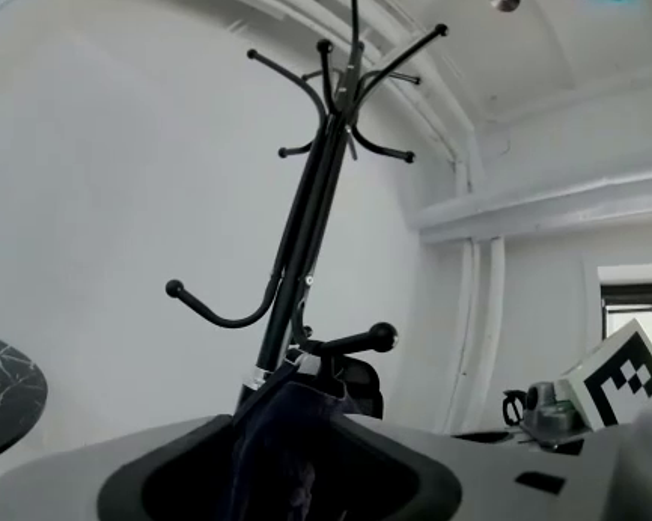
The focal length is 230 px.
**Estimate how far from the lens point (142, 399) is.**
20.7in

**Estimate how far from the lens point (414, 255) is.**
65.2in

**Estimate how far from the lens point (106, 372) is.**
18.8in

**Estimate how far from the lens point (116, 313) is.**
21.7in

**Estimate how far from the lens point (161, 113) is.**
30.5in

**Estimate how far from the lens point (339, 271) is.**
46.3in

